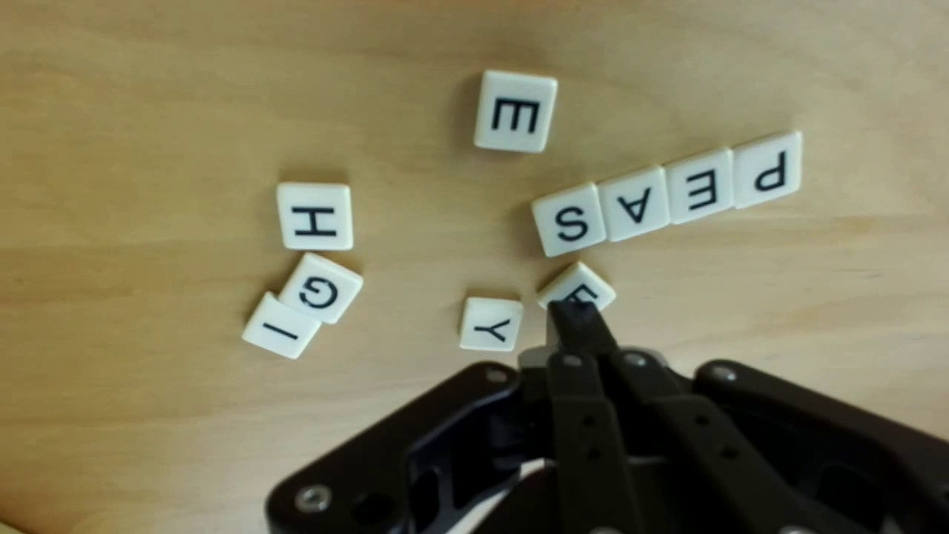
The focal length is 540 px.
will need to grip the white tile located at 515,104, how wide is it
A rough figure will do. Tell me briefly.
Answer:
The width of the white tile located at 515,104 is 2 cm.
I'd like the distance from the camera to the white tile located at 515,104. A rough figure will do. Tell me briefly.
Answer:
The z-distance from the camera to the white tile located at 515,104 is 14 cm.
